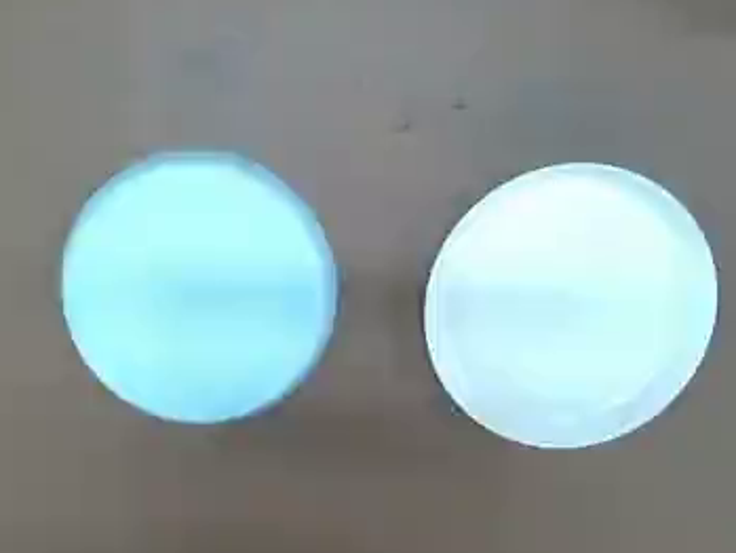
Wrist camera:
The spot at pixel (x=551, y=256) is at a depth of 21 in.
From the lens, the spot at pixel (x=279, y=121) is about 20 in away.
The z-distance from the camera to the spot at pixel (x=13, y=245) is 20 in.
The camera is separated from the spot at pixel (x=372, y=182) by 21 in.
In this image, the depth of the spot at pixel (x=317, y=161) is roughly 21 in.
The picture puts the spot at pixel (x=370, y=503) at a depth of 22 in.
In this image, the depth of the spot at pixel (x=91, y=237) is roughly 20 in.
